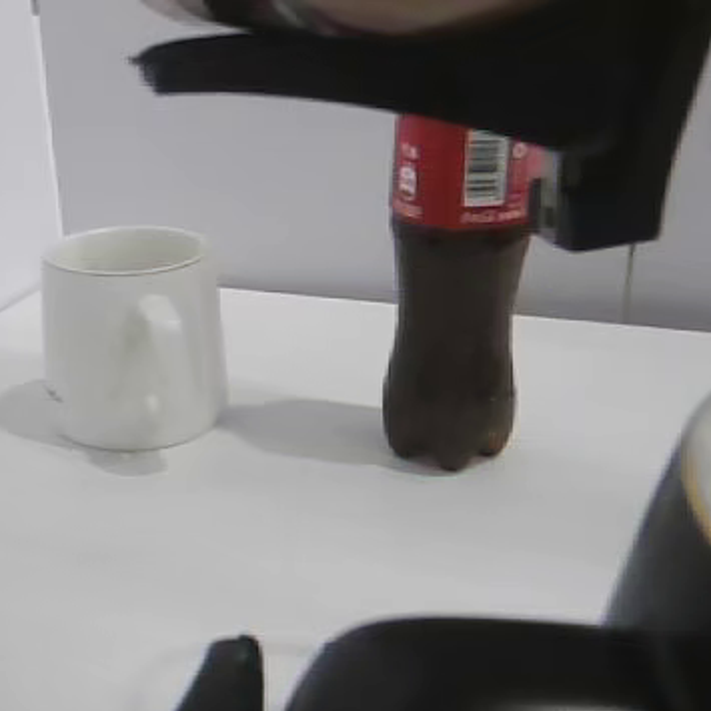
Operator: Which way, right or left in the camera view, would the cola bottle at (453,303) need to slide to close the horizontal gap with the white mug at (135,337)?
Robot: left
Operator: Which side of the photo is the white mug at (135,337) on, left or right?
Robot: left
